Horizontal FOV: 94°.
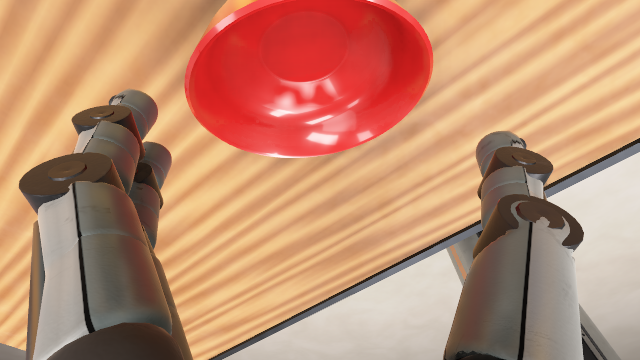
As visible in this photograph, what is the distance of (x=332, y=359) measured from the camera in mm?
2349

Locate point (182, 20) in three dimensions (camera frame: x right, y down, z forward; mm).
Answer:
(-87, -101, 190)

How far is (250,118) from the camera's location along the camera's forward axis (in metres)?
0.204

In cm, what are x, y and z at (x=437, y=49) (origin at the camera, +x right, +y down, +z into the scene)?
(7.9, -8.7, 19.9)

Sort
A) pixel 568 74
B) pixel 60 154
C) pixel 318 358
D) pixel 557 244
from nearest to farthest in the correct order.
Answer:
pixel 557 244
pixel 568 74
pixel 60 154
pixel 318 358

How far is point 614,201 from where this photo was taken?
1.383 m

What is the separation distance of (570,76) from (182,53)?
269 mm

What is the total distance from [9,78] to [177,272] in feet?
0.746

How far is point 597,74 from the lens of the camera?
0.684 feet

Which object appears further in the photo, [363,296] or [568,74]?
[363,296]

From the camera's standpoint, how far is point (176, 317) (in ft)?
0.234

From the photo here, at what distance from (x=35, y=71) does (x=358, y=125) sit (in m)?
0.230

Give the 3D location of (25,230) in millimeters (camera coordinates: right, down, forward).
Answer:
(-298, 51, 302)

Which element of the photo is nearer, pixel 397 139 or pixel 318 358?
pixel 397 139

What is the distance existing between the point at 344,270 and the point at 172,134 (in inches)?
8.85

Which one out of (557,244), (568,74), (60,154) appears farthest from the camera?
(60,154)

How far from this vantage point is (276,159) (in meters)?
0.251

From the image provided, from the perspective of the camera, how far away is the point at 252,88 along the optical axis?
0.195 meters

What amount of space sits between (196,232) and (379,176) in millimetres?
191

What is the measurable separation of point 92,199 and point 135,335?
0.110 ft

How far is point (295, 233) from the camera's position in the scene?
0.303 meters

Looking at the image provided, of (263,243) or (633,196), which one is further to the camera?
(633,196)

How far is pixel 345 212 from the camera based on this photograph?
286 millimetres
